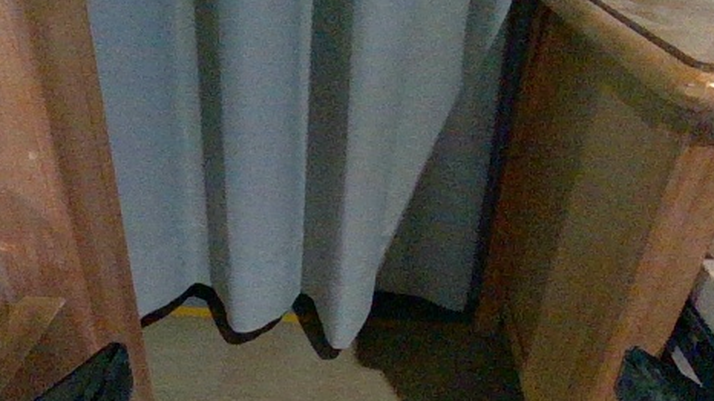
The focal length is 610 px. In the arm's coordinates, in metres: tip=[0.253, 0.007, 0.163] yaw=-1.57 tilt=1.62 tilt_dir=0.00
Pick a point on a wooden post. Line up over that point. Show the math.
Wooden post: pixel (28, 141)
Spot straight below the gripper: below the picture
Error right in the picture ≈ -0.140 m
Error up in the picture ≈ 0.192 m
Picture right, in the arm's axes = (cos(yaw), sin(yaw)) = (cos(-1.57), sin(-1.57)) = (0.001, -1.000)
Picture up, in the arm's axes = (-sin(yaw), cos(yaw)) = (1.000, 0.001)
Move = error right × picture right + error up × picture up = -0.140 × (0.001, -1.000) + 0.192 × (1.000, 0.001) = (0.192, 0.140) m
New position = tip + move = (0.253, 0.007) + (0.192, 0.140) = (0.445, 0.147) m
Length of the move = √(0.192² + 0.140²) = 0.238 m
Lined up before moving (within 0.02 m)? 0.238 ≥ 0.02, so no
